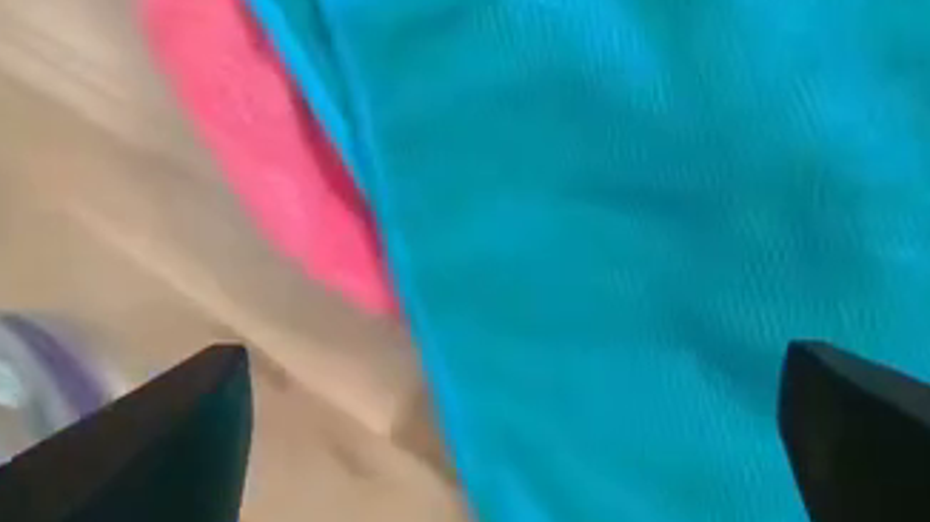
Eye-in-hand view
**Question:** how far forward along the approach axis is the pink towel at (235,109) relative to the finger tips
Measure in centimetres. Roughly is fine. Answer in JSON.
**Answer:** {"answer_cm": 14}

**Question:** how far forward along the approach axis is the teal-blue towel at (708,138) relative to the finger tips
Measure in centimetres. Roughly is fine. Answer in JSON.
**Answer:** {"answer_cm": 9}

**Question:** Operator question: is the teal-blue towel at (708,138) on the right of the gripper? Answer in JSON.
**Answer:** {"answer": true}

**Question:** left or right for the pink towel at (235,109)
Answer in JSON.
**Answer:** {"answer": "left"}

